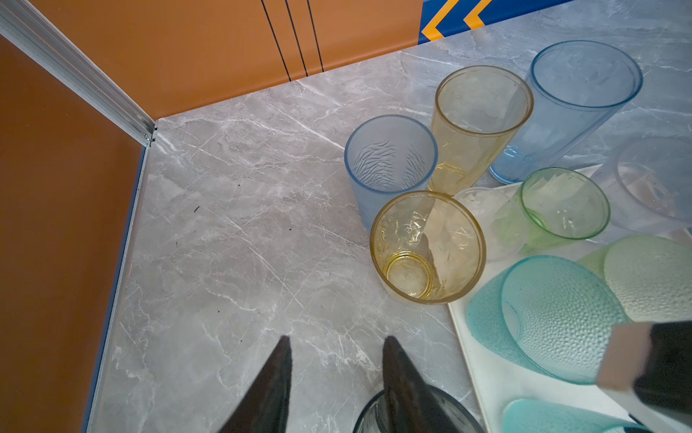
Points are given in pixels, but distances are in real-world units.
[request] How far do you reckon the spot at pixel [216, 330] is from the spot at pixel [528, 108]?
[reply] ~41.7 cm
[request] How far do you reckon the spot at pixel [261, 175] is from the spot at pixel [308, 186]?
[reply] ~8.8 cm
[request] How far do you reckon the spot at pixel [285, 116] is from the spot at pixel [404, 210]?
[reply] ~33.3 cm
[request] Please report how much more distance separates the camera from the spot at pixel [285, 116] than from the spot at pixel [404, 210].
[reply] ~24.2 cm
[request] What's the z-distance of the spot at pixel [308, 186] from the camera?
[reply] ~38.7 cm
